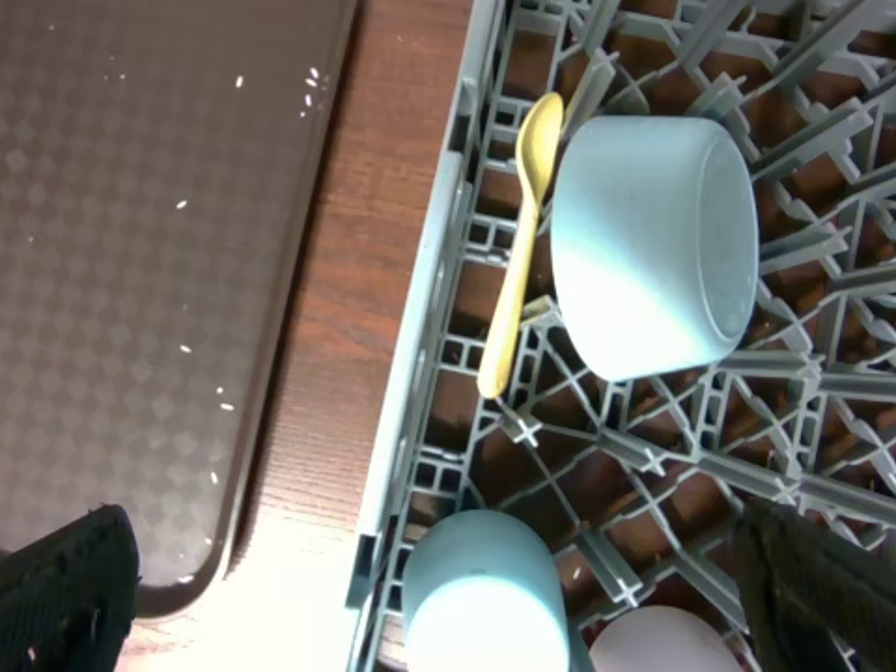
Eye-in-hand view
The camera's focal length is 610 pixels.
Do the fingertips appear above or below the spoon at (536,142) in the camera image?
Below.
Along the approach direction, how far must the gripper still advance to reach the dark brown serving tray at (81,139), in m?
0.301 m.
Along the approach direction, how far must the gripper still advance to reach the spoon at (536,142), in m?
0.253 m.
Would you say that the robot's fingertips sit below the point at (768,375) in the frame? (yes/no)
Yes.
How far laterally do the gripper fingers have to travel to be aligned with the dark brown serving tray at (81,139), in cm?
20.5 cm left.
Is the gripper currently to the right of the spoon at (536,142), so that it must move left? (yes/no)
No.
